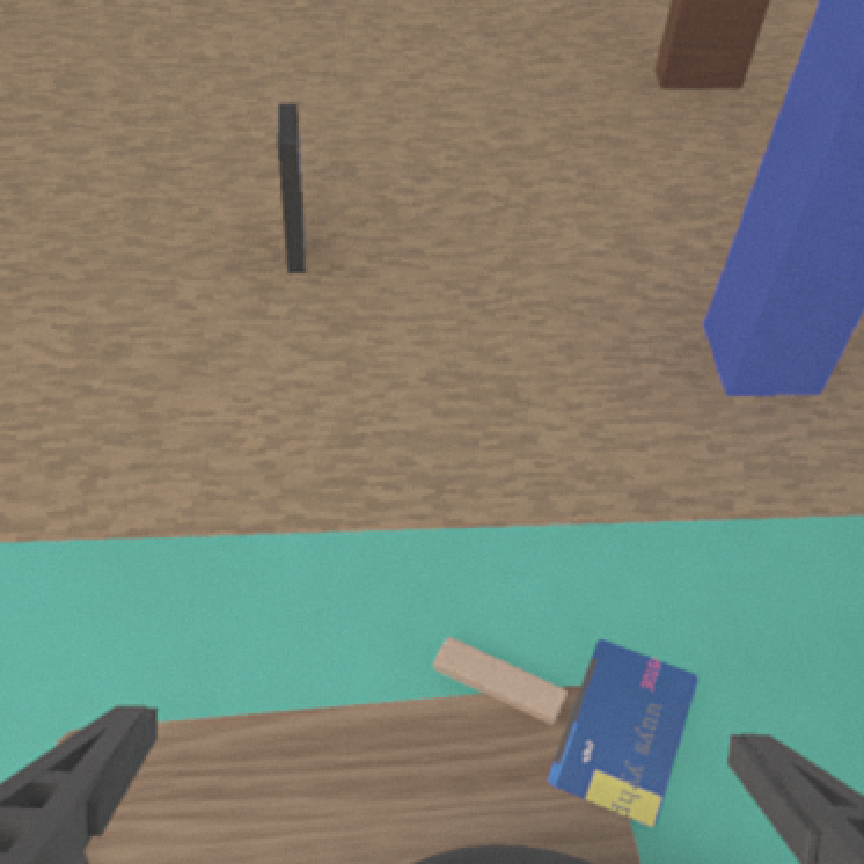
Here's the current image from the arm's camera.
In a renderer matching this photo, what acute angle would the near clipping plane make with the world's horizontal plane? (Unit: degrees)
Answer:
40 deg
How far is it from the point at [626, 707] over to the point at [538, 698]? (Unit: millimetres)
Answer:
46 millimeters
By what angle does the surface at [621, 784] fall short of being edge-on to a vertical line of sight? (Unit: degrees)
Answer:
90 deg
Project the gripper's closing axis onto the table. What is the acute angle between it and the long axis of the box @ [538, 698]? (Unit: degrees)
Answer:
25 deg
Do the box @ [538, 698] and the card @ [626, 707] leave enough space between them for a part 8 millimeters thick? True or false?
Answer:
False
